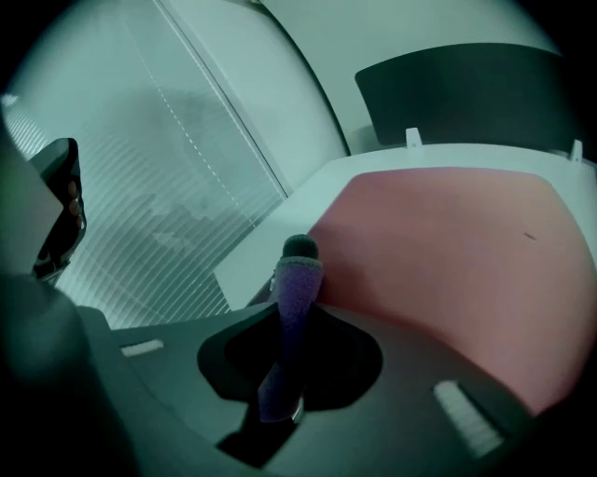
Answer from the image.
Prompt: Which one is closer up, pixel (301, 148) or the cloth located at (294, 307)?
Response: The cloth located at (294, 307).

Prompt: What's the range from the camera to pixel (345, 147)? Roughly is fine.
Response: Around 71cm.

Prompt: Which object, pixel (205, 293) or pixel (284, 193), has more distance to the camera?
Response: Pixel (284, 193).

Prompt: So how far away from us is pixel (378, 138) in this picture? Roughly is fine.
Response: Around 36cm.

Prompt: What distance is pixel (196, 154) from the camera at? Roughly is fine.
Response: Around 32cm.

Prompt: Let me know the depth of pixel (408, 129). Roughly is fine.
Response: Around 28cm.

